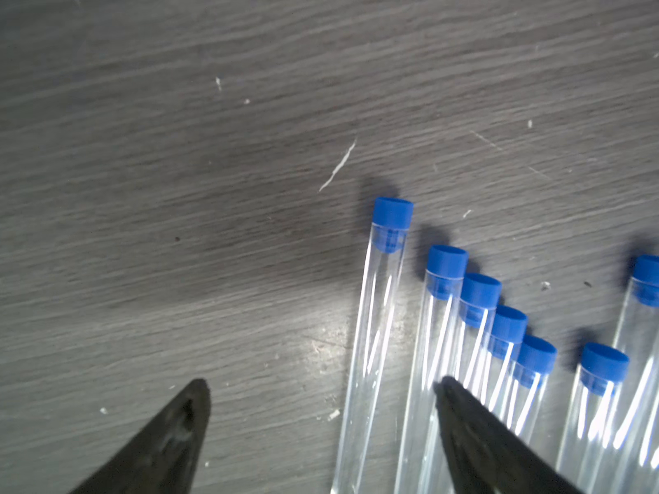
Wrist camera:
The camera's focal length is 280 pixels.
From where the picture was taken, the test tube at pixel 390,210 is about 4.3 inches away.
To center on the test tube at pixel 390,210, the arm must translate right.
In the gripper's own frame, the test tube at pixel 390,210's up/down displacement from the approach line is 1.9 inches up.
